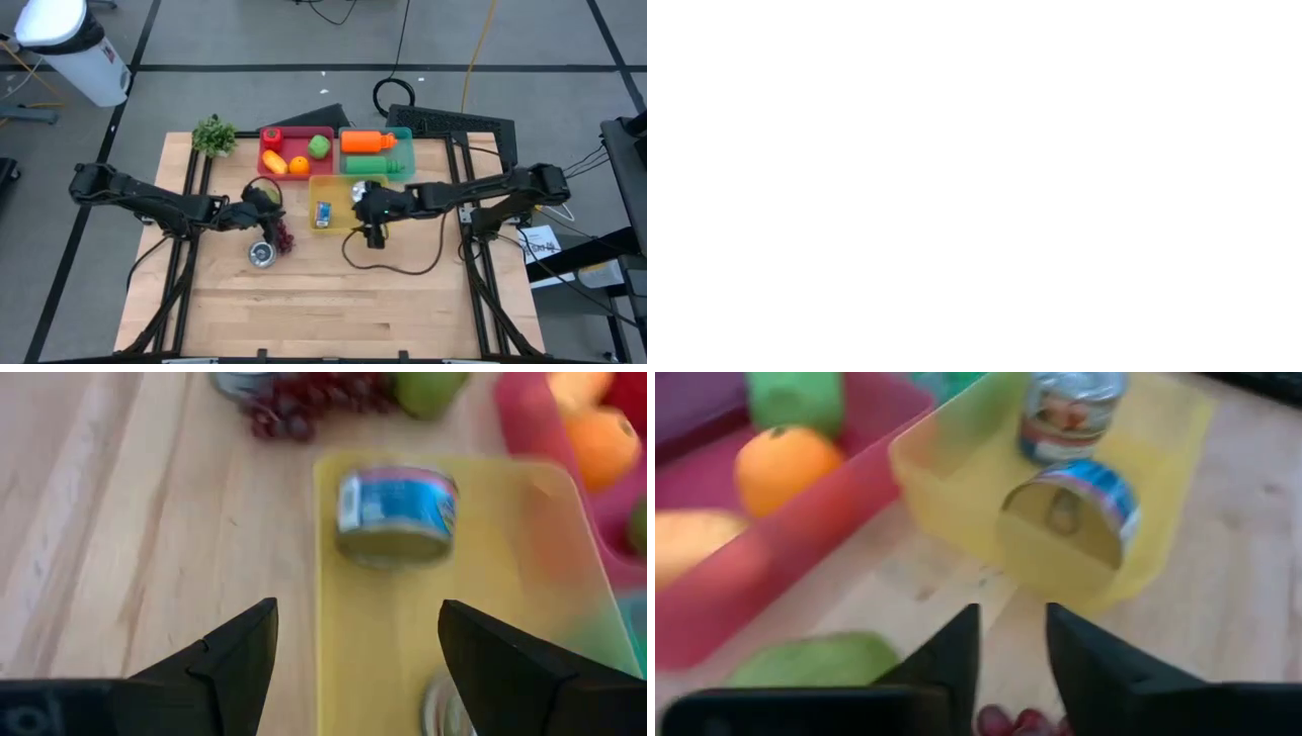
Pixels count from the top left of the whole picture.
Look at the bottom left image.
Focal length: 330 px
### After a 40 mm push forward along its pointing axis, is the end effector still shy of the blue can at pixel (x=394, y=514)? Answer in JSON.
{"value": true}

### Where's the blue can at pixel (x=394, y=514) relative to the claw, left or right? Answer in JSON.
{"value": "right"}

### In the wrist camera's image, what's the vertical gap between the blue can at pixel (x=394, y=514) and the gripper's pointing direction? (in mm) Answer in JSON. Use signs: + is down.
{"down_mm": -10}

